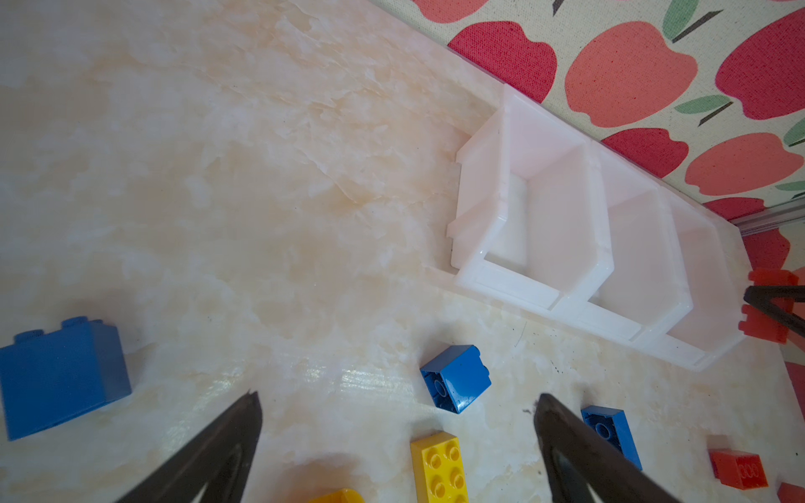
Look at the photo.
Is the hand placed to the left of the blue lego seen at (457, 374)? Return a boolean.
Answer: True
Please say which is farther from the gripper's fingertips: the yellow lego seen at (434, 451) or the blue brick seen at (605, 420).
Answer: The blue brick.
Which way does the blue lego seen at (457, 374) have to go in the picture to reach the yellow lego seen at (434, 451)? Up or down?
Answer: Down.
